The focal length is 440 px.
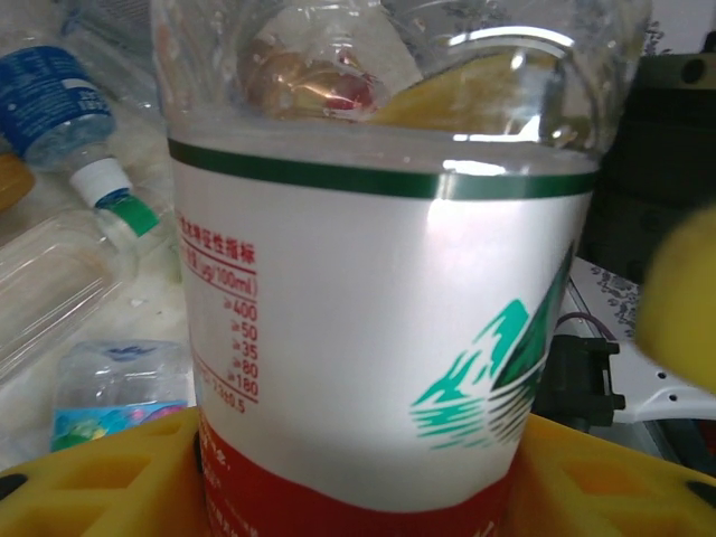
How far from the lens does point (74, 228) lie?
0.296 m

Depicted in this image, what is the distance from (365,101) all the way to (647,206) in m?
0.113

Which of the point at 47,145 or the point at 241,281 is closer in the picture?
the point at 241,281

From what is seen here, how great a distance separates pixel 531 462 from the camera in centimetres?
7.1

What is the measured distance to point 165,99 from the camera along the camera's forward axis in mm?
54

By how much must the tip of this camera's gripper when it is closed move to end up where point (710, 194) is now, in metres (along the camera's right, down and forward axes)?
(0.088, -0.054, 0.014)

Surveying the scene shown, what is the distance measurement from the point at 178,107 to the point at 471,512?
2.60 inches

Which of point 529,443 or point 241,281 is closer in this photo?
point 241,281

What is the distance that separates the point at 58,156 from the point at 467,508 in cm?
30.4

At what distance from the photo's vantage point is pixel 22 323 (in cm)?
26.5

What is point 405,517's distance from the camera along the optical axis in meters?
0.056

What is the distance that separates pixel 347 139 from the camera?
0.043 meters

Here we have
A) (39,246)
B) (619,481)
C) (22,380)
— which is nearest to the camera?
(619,481)

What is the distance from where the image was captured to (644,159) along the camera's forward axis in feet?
0.401

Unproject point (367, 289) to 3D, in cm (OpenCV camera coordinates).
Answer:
(0.2, 0.2, 4.7)

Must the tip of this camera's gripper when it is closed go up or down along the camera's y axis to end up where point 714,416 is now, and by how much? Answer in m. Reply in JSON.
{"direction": "down", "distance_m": 0.081}

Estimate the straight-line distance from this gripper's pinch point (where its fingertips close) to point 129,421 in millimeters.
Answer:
177

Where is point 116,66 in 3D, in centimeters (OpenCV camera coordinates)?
(-17.9, -15.8, 33.4)

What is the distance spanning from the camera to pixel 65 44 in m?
0.308

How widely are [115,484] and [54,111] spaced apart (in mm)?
259

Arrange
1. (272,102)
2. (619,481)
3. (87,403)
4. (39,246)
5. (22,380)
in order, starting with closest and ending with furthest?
(272,102)
(619,481)
(87,403)
(22,380)
(39,246)

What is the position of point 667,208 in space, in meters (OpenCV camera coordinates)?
(0.085, -0.017, 0.117)

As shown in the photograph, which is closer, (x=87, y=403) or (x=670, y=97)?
(x=670, y=97)

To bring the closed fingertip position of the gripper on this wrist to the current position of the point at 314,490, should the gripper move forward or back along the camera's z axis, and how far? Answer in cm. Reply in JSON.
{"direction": "back", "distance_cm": 3.8}

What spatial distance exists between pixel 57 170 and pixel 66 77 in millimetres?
58

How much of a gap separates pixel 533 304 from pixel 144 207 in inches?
11.03

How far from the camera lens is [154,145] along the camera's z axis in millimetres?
347
